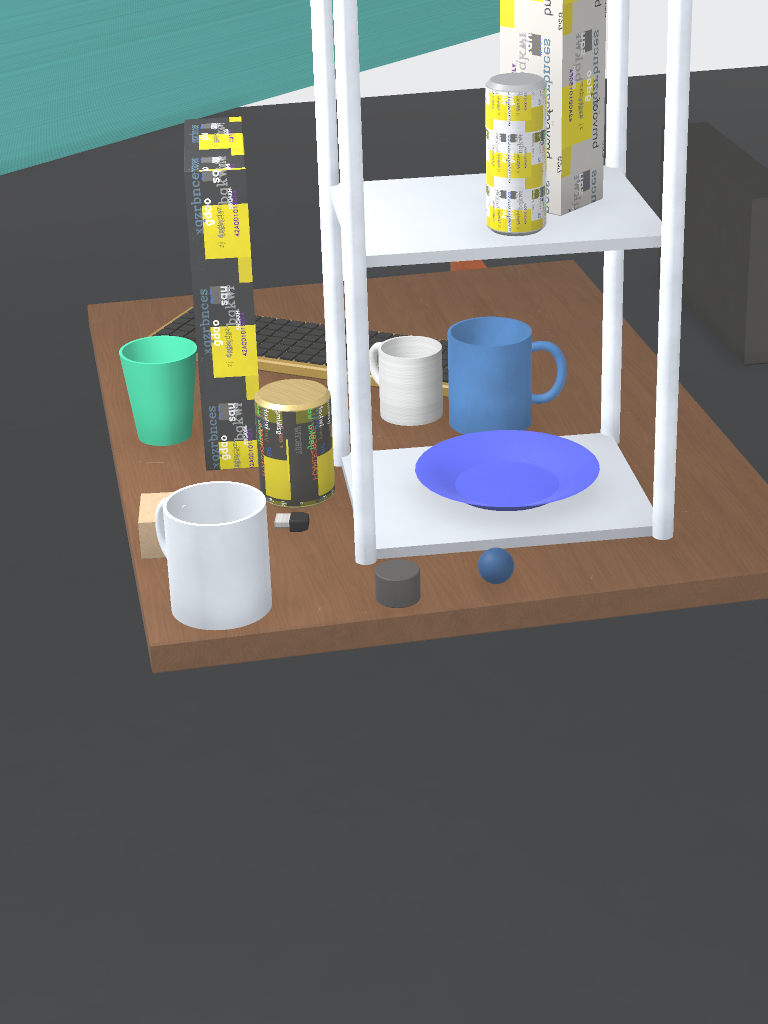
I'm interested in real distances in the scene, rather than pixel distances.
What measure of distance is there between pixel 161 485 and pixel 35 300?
114.86 inches

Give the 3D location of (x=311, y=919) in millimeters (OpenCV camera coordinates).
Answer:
(-95, 534, 2675)

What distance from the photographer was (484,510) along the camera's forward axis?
1.949 m

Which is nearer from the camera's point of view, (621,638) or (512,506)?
(512,506)

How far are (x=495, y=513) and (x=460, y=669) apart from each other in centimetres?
132.5

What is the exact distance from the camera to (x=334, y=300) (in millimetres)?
1996

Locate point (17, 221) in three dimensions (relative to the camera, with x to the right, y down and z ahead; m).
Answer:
(-0.974, -0.772, 5.421)

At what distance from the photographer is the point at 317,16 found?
187.6 centimetres

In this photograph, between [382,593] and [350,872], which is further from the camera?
[350,872]

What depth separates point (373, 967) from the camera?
101.67 inches

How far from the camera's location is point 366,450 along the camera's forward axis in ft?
5.998

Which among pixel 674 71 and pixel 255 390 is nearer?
pixel 674 71

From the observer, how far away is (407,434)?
7.029 feet

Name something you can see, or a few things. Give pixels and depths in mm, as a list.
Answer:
- mug [216,555]: 1743 mm

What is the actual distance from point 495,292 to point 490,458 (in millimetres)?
534

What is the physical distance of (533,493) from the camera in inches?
77.58

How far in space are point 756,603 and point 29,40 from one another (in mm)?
3217

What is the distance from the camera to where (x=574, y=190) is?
1847 mm
